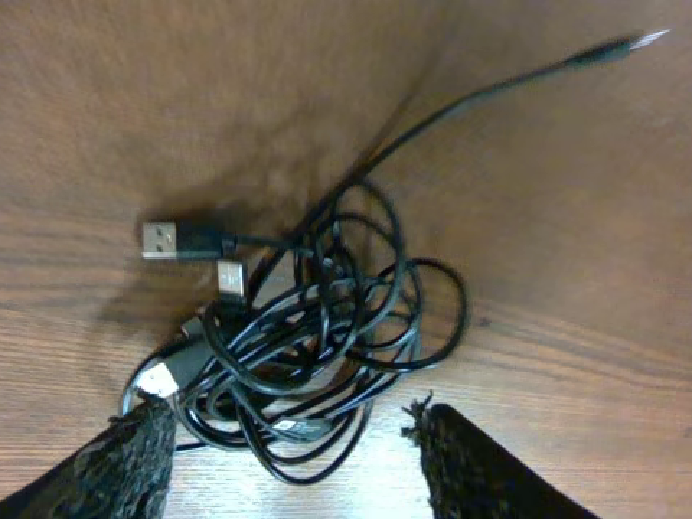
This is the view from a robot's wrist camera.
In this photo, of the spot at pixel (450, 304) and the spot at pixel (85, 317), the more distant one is the spot at pixel (450, 304).
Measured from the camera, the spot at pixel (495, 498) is 3 inches away.
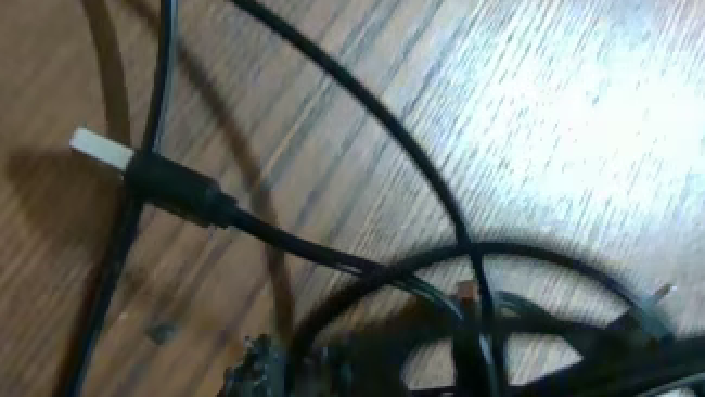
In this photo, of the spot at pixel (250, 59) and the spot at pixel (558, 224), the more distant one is the spot at pixel (558, 224).
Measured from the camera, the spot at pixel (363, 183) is 7 inches away.
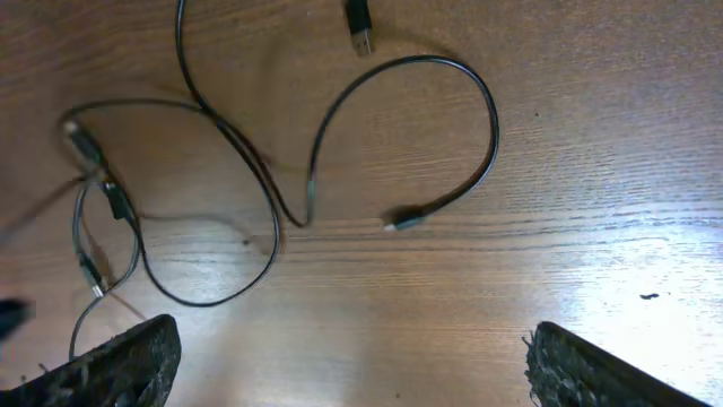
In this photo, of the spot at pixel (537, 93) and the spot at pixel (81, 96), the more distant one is the spot at pixel (81, 96).
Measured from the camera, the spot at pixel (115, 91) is 11 inches away.
